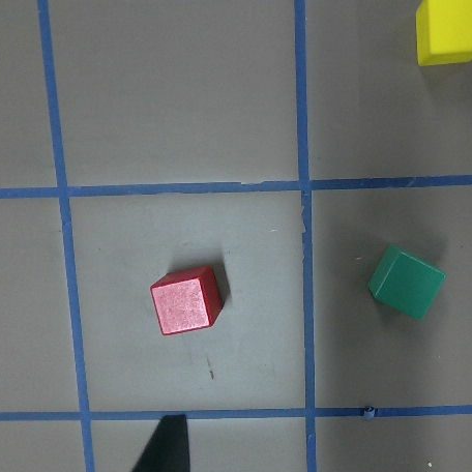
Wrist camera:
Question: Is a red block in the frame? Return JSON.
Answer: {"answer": true}

